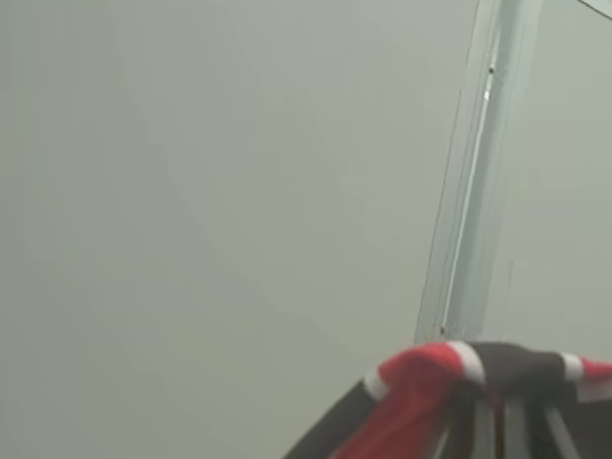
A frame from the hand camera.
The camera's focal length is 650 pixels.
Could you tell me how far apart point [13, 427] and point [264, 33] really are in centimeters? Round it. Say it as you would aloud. thirty-seven centimetres
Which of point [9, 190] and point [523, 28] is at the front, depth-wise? point [9, 190]
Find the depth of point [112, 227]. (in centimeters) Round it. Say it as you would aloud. fifty-seven centimetres
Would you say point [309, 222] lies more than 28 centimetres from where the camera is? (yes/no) yes
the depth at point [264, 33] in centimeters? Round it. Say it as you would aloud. sixty-two centimetres
